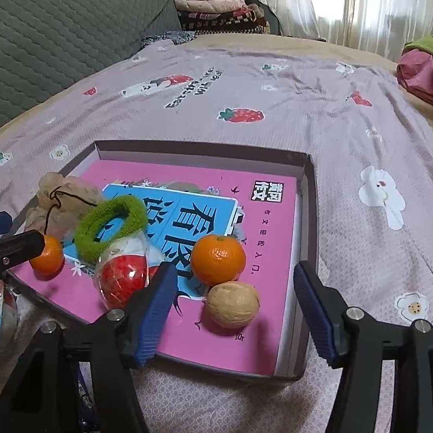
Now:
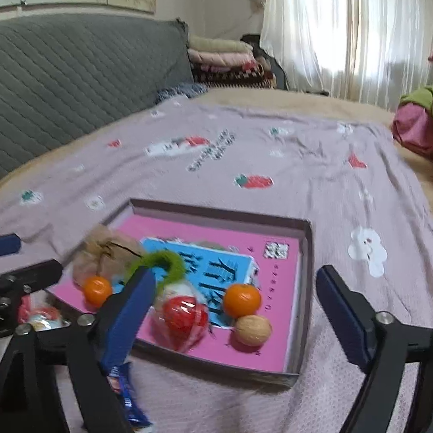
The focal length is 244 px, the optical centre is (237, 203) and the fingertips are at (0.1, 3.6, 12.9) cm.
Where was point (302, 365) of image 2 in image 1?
[306, 353]
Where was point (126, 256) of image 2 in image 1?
[77, 205]
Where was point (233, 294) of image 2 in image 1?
[203, 251]
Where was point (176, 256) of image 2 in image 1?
[138, 202]
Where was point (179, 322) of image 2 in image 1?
[121, 294]
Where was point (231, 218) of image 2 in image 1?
[213, 154]
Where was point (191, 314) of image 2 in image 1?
[135, 282]
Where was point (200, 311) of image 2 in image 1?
[148, 277]
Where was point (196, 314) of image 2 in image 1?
[141, 281]
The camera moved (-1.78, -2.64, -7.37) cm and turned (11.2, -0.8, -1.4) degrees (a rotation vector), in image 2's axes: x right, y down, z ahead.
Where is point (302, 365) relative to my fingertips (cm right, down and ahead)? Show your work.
Match in image 1: (306, 353)
Lens distortion: too large to triangulate
Depth by eye ≈ 15.9 cm
Right of the camera ≈ 5.2 cm
Down from the camera ≈ 12.9 cm
From the fingertips = (right, down, depth) − fingertips = (5.2, 12.9, 15.9) − (0.1, 3.6, 12.9) = (5.1, 9.3, 3.0) cm
If I closed now, would that point be between the fingertips? no
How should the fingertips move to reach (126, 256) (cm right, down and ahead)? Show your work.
Match in image 1: (77, 205)
Lens distortion: too large to triangulate
Depth by eye ≈ 27.7 cm
Right of the camera ≈ -13.7 cm
Down from the camera ≈ 6.5 cm
From the fingertips = (right, down, depth) − fingertips = (-13.7, 6.5, 27.7) − (0.1, 3.6, 12.9) = (-13.8, 2.9, 14.8) cm
If I closed now, would that point be between the fingertips? no
